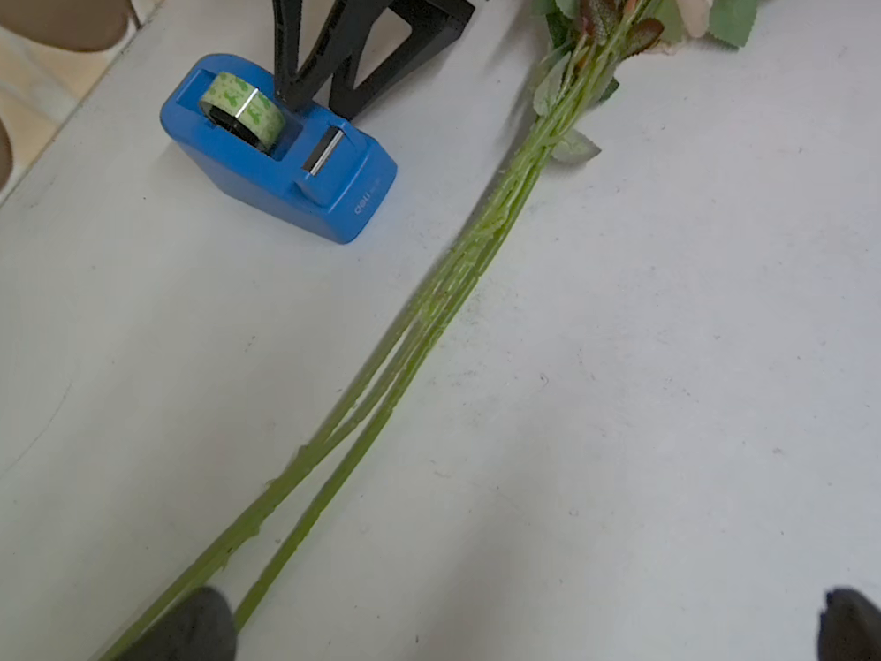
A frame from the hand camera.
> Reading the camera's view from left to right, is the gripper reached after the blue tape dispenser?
yes
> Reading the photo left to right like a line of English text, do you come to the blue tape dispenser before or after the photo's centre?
before
